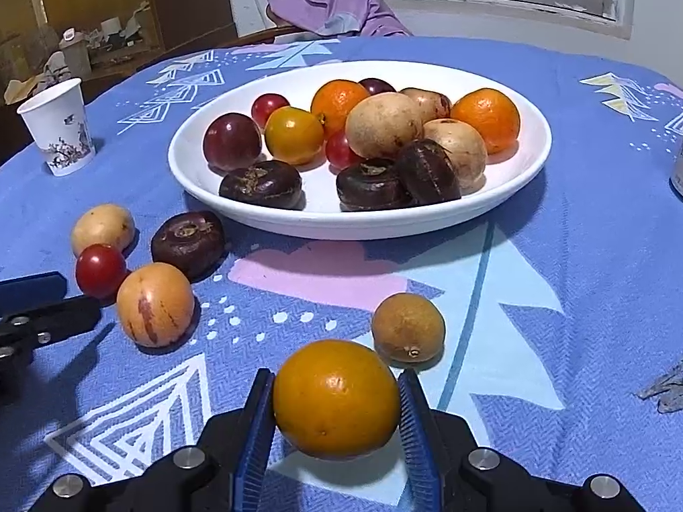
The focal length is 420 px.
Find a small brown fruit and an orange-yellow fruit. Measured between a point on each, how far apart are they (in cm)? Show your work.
Small brown fruit: pixel (408, 326), depth ≈ 15.0 cm
Orange-yellow fruit: pixel (155, 306), depth ≈ 16.5 cm
Gap in the image plane ≈ 10.4 cm
Depth gap = 16.5 - 15.0 = 1.5 cm
Straight-line distance = sqrt(gap in the image plane^2 + depth gap^2) = sqrt(10.4^2 + 1.5^2) = 10.5 cm
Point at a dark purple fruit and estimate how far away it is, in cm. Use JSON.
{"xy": [189, 235], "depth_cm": 20.6}
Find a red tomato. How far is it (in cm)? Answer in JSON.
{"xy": [99, 271], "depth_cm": 19.3}
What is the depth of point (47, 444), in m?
0.143
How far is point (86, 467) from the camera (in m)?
0.136
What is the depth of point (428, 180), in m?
0.182
